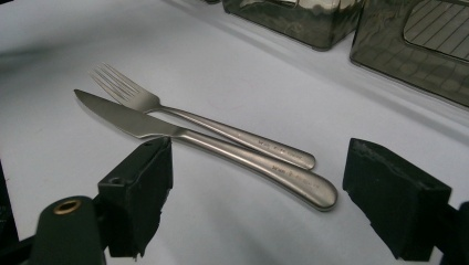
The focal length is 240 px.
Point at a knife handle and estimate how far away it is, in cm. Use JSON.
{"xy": [308, 186], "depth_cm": 13.7}
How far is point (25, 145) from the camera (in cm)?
19.1
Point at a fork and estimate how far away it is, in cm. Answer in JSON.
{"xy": [131, 95], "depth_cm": 21.1}
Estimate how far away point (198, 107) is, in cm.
19.3
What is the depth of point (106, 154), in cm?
17.4
